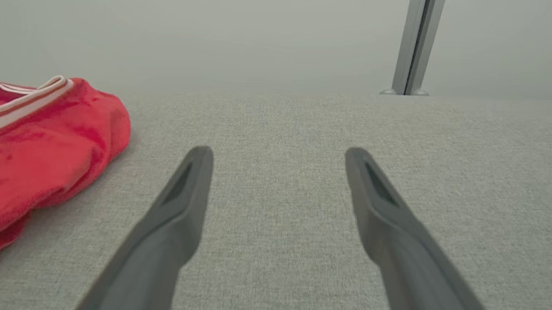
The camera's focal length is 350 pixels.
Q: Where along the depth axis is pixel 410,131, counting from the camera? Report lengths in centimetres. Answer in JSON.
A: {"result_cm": 34.0}
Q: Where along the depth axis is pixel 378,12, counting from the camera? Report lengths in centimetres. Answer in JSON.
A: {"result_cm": 63.3}
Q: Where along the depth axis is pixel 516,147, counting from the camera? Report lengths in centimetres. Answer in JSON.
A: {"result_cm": 31.7}
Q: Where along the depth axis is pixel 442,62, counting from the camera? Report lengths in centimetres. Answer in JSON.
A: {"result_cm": 68.5}
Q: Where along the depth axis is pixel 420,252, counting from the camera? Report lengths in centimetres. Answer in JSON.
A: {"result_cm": 6.9}
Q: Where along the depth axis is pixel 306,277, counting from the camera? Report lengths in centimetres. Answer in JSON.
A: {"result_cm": 21.0}
